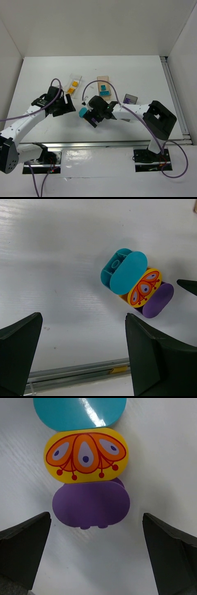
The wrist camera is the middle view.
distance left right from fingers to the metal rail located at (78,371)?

Left: 0.9 cm

